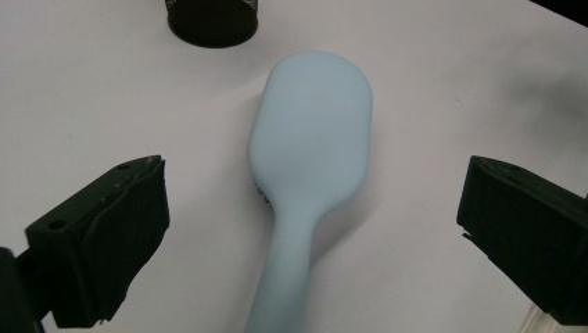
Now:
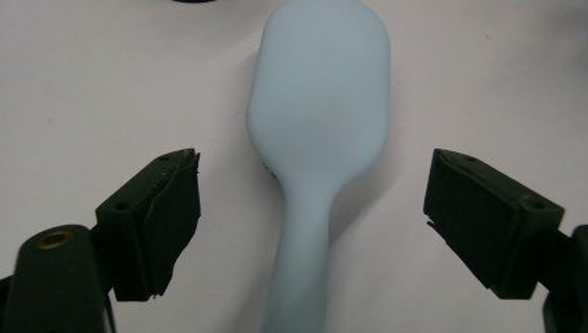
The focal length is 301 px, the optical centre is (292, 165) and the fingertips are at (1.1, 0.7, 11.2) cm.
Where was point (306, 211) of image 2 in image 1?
[293, 231]
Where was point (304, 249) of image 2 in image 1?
[288, 264]
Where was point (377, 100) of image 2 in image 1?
[359, 142]
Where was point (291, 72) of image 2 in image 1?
[289, 113]
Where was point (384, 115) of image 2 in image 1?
[364, 155]
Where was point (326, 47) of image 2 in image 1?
[319, 95]
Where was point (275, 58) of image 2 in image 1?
[277, 100]
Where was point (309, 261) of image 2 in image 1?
[292, 276]
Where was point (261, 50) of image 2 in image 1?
[265, 92]
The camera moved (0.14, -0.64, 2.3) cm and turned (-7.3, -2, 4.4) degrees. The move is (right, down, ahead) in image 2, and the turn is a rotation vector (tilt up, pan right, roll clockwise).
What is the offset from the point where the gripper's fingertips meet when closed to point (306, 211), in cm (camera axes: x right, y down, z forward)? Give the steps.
Same point in image 1: (293, 231)
Lens distortion: small
Without the rotation = (293, 231) rotated by (7.3, 2, -4.4) degrees = (307, 191)
Shift in y = 191 - 211 = -20 px
Pixels from centre = 191 - 165 = 26 px
Depth = (focal length * move down - pixels from centre * move ahead) / shift = (301 * (-0.64) - 26 * 2.3) / (-20) = (-192.64 - 59.8) / (-20) = -252.44 / (-20) = 12.6 cm
Right of the camera = (x - centre x) * depth / focal length = (306 - 292) * 12.6 / 301 = 0.6 cm
Down from the camera = (y - centre y) * depth / focal length = (211 - 165) * 12.6 / 301 = 1.9 cm
Offset = (right, down, depth) - fingertips = (0.6, 1.9, 12.6) - (1.1, 0.7, 11.2) = (-0.5, 1.2, 1.4) cm
If I closed now, would that point be between the fingertips? maybe
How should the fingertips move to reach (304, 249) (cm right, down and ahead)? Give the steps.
Same point in image 1: (288, 264)
Lens distortion: small
Without the rotation = (288, 264) rotated by (7.3, 2, -4.4) degrees = (304, 223)
Shift in y = 223 - 249 = -26 px
Pixels from centre = 223 - 165 = 58 px
Depth = (focal length * move down - pixels from centre * move ahead) / shift = (301 * (-0.64) - 58 * 2.3) / (-26) = (-192.64 - 133.4) / (-26) = -326.04 / (-26) = 12.5 cm
Right of the camera = (x - centre x) * depth / focal length = (304 - 292) * 12.5 / 301 = 0.5 cm
Down from the camera = (y - centre y) * depth / focal length = (249 - 165) * 12.5 / 301 = 3.5 cm
Offset = (right, down, depth) - fingertips = (0.5, 3.5, 12.5) - (1.1, 0.7, 11.2) = (-0.6, 2.8, 1.3) cm
If I closed now, would that point be between the fingertips? no
